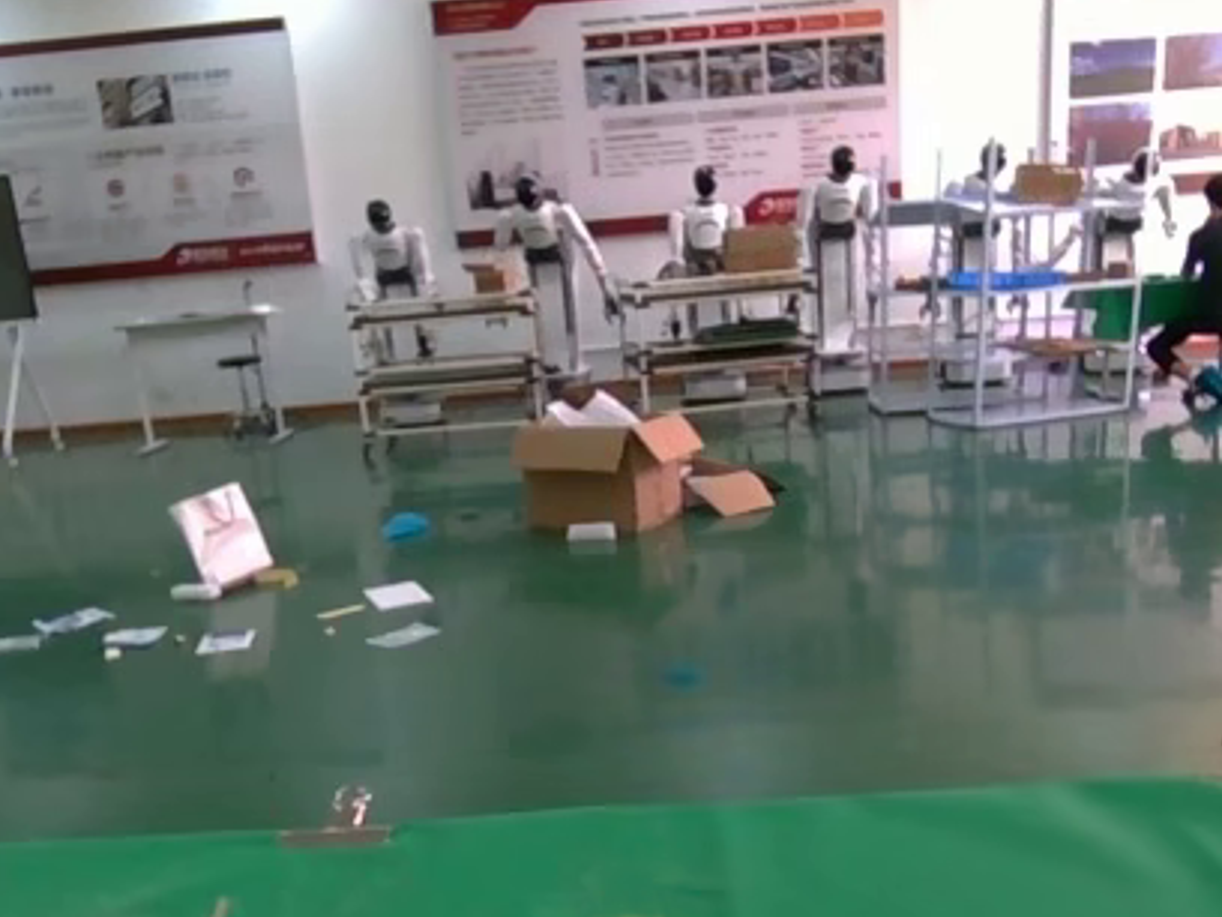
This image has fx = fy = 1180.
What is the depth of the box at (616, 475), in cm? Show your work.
Physical size ~ 58.7 cm
Opposite edges: (526, 480), (682, 473)
Apparent size = sqrt((682 - 526)**2 + (480 - 473)**2) = 156 px
Distance = focal length * physical size / apparent size = 1180 * 58.7 / 156 = 444.0 cm
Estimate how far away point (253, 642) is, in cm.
368.6
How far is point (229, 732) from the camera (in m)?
3.009
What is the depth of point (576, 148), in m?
6.853
